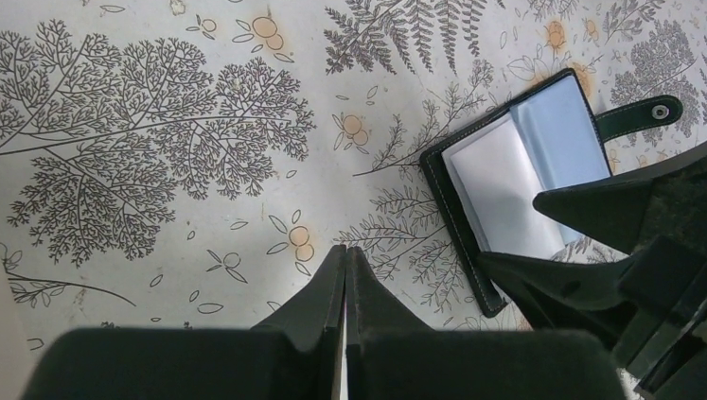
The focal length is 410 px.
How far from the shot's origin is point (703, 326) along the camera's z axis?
108mm

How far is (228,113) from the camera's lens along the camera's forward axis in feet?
0.571

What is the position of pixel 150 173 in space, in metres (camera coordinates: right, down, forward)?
(-0.079, -0.010, 0.158)

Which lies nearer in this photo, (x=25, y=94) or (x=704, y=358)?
(x=704, y=358)

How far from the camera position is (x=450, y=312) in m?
0.224

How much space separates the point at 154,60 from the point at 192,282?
9.0cm

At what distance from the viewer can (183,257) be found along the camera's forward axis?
162mm

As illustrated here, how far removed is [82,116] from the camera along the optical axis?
14.9 centimetres

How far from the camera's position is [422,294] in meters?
0.215

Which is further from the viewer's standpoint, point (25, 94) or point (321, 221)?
point (321, 221)

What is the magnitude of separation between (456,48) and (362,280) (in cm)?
18.1

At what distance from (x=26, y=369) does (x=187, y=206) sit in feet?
0.246

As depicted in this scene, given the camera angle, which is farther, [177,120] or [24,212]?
[177,120]

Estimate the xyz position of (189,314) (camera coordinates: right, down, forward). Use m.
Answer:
(-0.065, 0.046, 0.161)

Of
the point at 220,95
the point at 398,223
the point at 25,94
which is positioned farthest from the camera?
the point at 398,223

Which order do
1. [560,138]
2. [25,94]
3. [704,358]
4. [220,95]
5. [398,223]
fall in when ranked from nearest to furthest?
[704,358] < [25,94] < [220,95] < [398,223] < [560,138]

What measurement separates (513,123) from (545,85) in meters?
0.047

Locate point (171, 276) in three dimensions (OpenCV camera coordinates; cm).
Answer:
(-7.2, 3.0, 15.9)

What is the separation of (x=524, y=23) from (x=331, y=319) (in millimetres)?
262

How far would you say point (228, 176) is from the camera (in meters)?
0.172

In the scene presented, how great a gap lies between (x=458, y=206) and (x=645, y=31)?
0.269 metres

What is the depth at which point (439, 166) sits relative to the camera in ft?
0.718

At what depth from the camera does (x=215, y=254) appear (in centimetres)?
16.7
